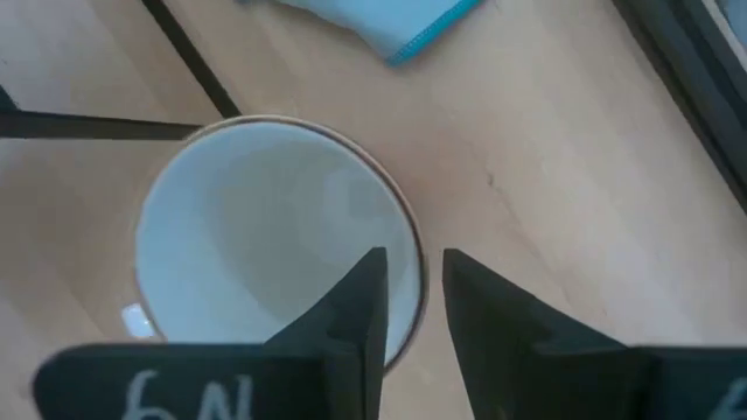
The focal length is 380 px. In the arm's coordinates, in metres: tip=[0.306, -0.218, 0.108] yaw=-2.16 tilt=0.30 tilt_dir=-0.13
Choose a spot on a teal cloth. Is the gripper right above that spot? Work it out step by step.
Teal cloth: at (398, 25)
Spot straight below the gripper: (418, 225)
Error right in the image: about -0.010 m
Error up in the image: about 0.104 m
Image right, in the arm's axes = (cos(yaw), sin(yaw)) = (cos(-2.16), sin(-2.16)) = (-0.556, -0.831)
Image up, in the arm's axes = (-sin(yaw), cos(yaw)) = (0.831, -0.556)
Move = error right * image right + error up * image up = -0.010 * (-0.556, -0.831) + 0.104 * (0.831, -0.556) = (0.092, -0.050) m
Target = tip + move = (0.306, -0.218) + (0.092, -0.050) = (0.398, -0.268) m
Length of the move = sqrt(0.092^2 + (-0.050)^2) = 0.105 m
Lined up (within 0.02 m)? 0.105 >= 0.02, so no
